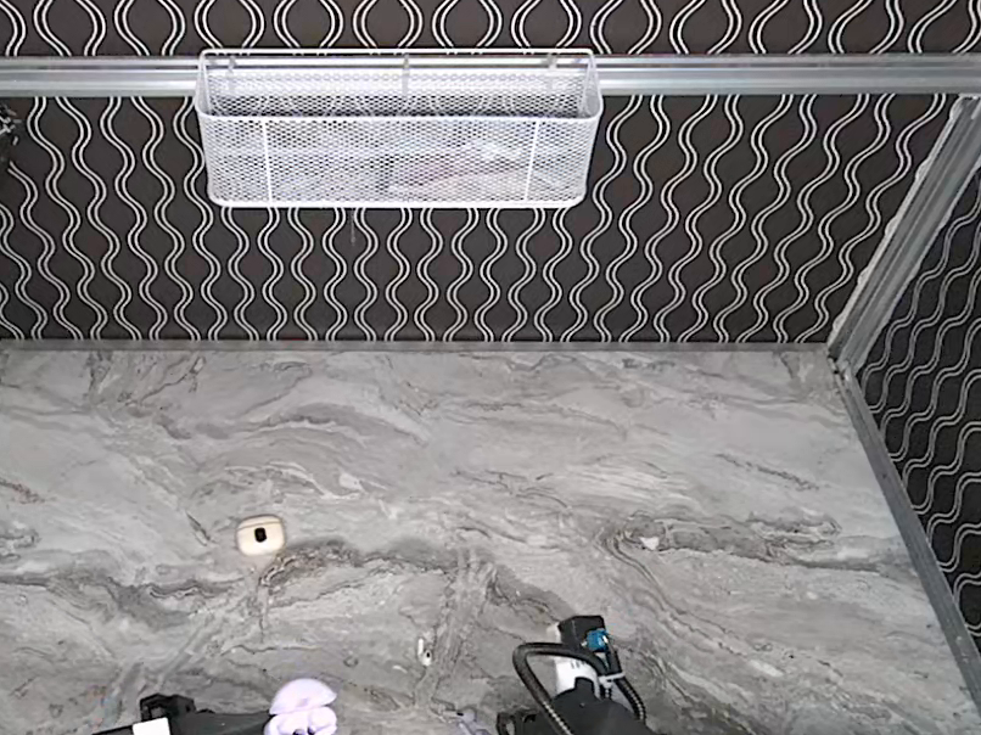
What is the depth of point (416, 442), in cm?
112.9
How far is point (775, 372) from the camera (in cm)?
121.1
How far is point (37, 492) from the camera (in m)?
1.079
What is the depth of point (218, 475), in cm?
109.6
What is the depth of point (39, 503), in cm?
107.4
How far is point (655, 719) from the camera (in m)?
0.911
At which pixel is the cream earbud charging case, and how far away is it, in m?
(257, 537), 1.017 m
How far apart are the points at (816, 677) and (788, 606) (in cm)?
8.4
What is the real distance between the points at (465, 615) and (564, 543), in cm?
15.0
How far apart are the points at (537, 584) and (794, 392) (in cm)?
46.7
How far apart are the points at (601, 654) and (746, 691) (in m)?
0.311
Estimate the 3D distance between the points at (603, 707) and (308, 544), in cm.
48.2
